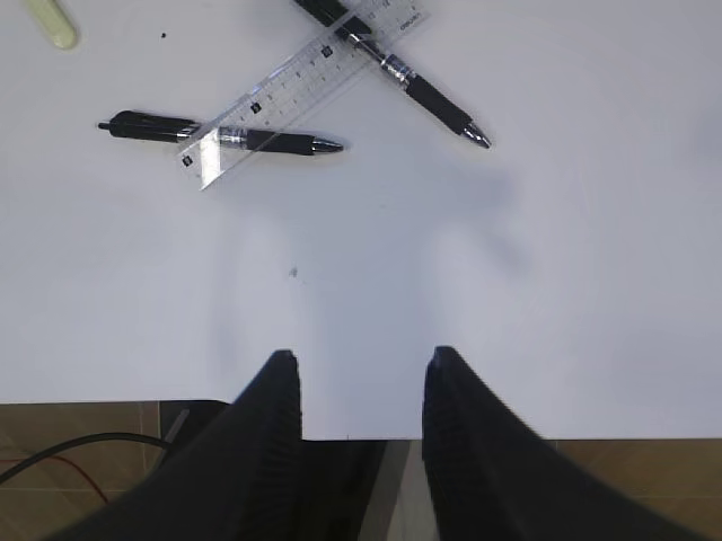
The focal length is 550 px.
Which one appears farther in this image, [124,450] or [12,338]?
[124,450]

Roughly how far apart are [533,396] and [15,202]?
1.082 ft

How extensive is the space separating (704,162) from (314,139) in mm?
200

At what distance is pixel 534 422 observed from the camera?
0.974 feet

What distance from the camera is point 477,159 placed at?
0.30 metres

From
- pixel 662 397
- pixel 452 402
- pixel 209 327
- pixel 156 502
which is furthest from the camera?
pixel 209 327

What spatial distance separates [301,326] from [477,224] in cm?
11.4

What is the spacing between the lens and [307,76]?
11.93 inches

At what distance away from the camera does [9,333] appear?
35.1cm

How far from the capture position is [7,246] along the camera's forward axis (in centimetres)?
35.0

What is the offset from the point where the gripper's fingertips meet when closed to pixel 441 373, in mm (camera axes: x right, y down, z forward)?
(16, -2, -19)

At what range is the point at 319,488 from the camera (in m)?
0.70

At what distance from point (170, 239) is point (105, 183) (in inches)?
2.13

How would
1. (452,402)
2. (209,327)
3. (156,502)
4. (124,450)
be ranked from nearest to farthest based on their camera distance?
(156,502), (452,402), (209,327), (124,450)

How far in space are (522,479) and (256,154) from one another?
274 mm

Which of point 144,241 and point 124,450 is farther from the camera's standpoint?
point 124,450

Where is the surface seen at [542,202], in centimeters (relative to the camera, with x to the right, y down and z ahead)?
(9.4, -2.5, 29.3)

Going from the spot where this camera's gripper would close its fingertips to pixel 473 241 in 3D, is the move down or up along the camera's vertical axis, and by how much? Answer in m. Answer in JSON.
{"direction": "up", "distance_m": 0.030}

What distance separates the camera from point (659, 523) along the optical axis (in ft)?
0.20

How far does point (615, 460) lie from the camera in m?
1.07

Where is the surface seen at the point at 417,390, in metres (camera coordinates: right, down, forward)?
(0.030, 0.078, 0.307)

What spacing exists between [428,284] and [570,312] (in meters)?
0.07

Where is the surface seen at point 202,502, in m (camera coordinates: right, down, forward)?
(-0.019, 0.030, 0.066)

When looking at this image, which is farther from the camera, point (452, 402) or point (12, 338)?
point (12, 338)

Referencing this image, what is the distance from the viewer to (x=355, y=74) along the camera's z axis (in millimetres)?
306

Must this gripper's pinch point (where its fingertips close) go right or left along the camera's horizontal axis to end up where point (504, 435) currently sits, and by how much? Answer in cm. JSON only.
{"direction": "right", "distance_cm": 2.2}

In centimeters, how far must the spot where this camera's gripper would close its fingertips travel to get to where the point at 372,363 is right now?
19.4
